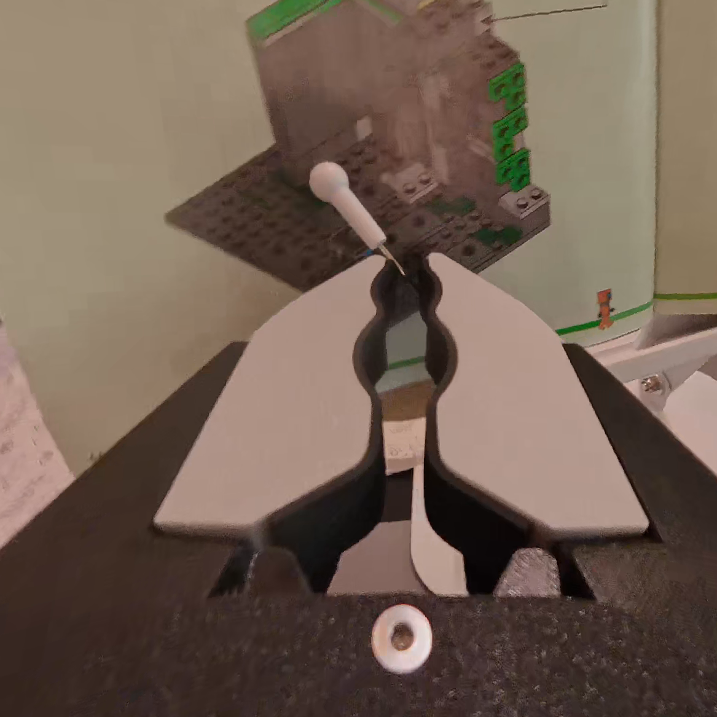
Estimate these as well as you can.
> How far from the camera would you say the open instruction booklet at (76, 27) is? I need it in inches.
4.5 in
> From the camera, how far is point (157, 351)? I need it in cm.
14.7 cm
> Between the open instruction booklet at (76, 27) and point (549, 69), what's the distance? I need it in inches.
4.7 in
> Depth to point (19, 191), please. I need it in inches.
5.0 in
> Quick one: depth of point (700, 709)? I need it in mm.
46 mm
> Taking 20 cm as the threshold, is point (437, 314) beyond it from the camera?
no
